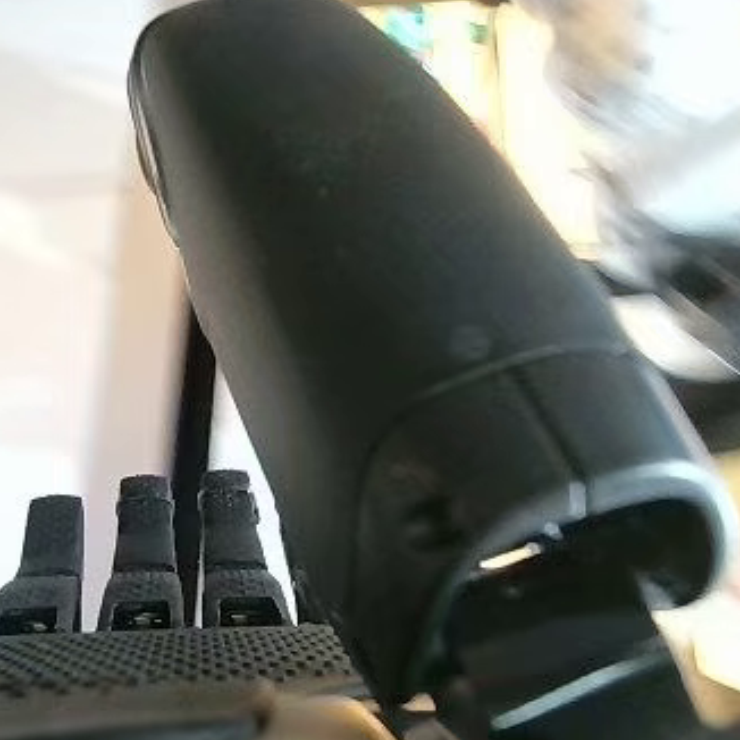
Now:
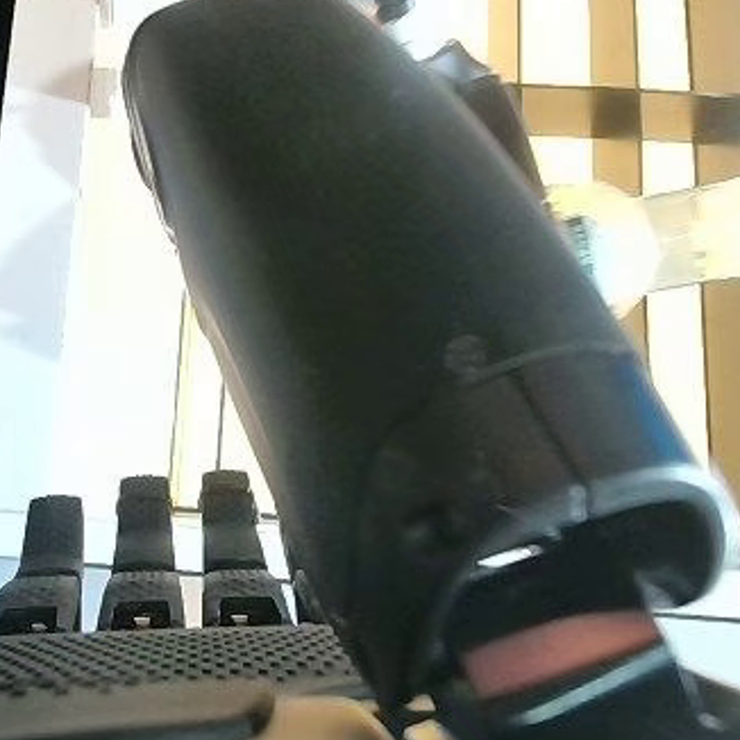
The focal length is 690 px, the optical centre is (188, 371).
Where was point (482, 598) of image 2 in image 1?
on the gripper
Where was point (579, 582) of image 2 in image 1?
on the gripper
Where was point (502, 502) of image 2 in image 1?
on the gripper
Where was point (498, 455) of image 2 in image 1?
on the gripper
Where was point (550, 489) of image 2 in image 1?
on the gripper
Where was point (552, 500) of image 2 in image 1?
on the gripper
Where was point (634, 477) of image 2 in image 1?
on the gripper
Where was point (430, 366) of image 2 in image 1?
on the gripper
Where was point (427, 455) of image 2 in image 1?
on the gripper
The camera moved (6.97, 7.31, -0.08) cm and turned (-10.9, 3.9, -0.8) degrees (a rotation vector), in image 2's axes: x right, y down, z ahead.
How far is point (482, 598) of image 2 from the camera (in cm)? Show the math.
Same point in image 1: it moves with the camera, so can't triangulate
Depth by eye ≈ 5.0 cm
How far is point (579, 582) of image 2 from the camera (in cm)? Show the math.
Same point in image 1: it moves with the camera, so can't triangulate
Depth by eye ≈ 5.0 cm
